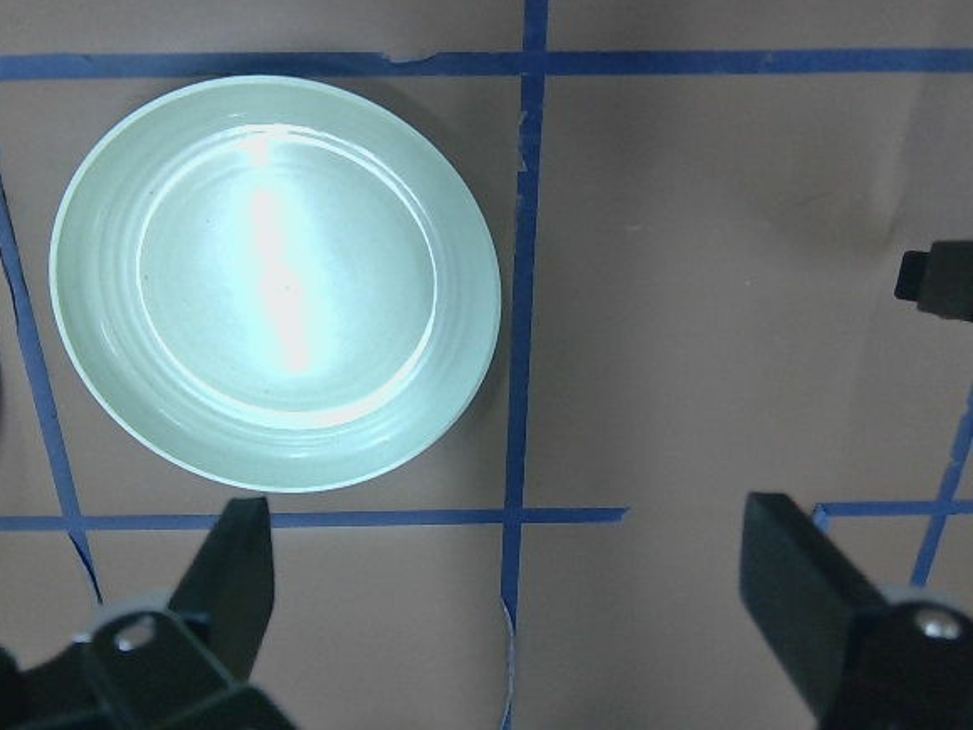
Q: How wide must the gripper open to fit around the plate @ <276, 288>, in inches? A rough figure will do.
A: 8
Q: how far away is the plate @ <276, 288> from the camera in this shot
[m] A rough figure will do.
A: 0.36
